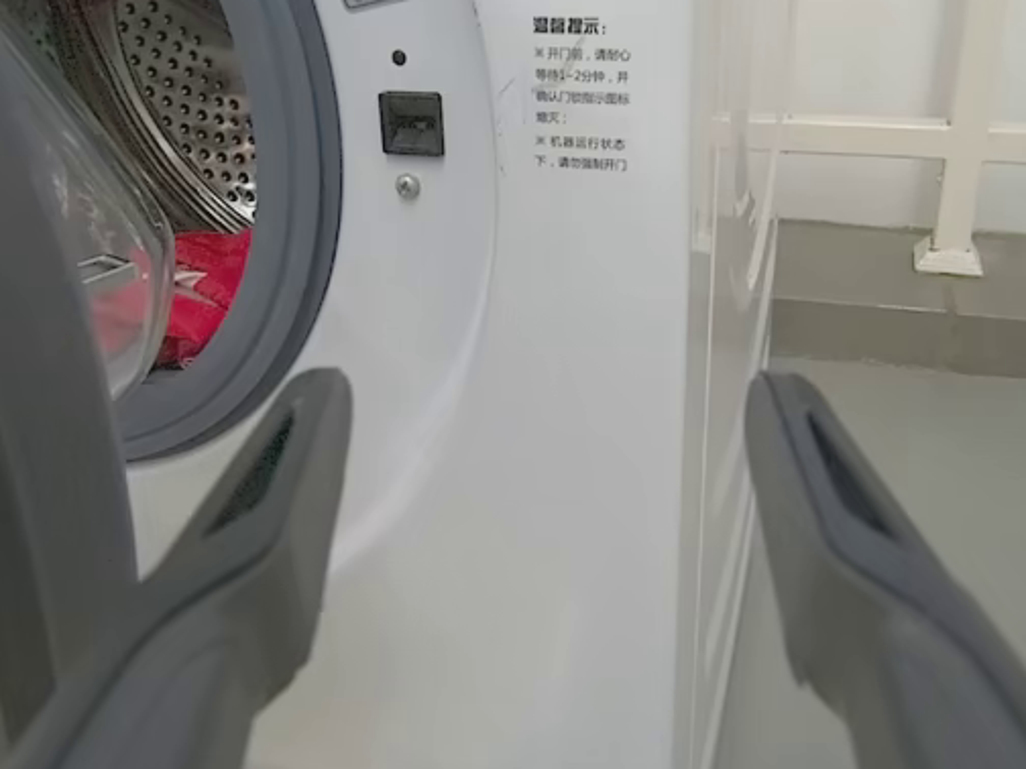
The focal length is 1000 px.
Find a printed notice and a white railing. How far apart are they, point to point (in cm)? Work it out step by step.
Printed notice: pixel (585, 62), depth ≈ 29.2 cm
White railing: pixel (965, 139), depth ≈ 112.8 cm
Offset in the image plane ≈ 51.1 cm
Depth offset = 112.8 − 29.2 = 83.6 cm
Distance = √(offset in the image plane² + depth offset²) = √(51.1² + 83.6²) = 98.0 cm
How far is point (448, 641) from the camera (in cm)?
40.7
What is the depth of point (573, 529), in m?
0.363
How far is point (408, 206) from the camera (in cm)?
35.1
